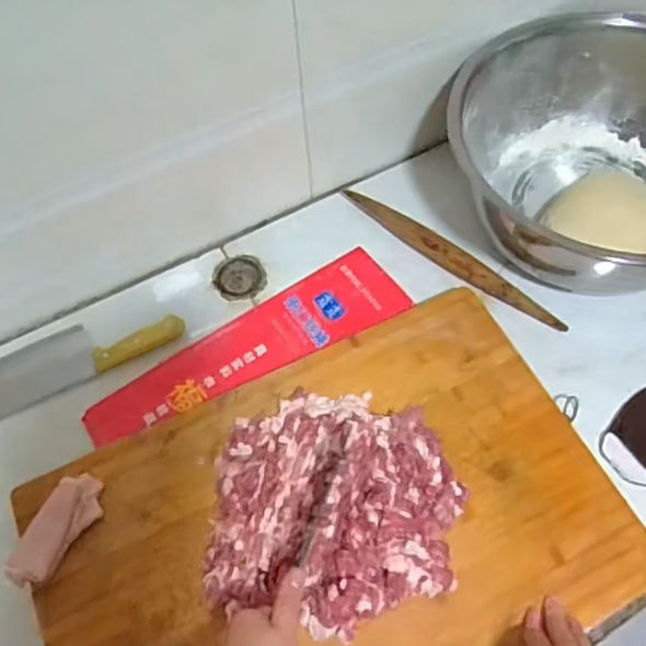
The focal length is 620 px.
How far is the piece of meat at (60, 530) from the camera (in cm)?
62.0
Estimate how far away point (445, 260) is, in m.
0.78
